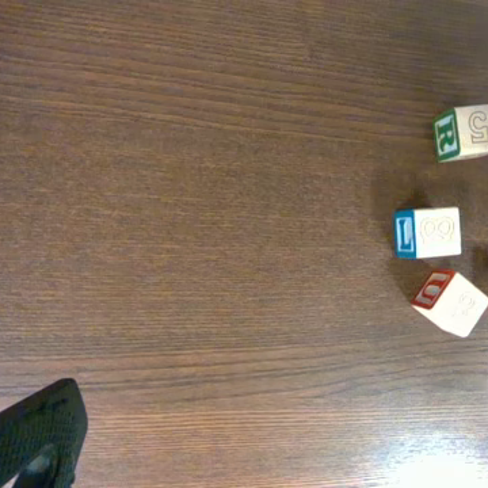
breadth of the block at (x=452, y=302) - 4.1 centimetres.
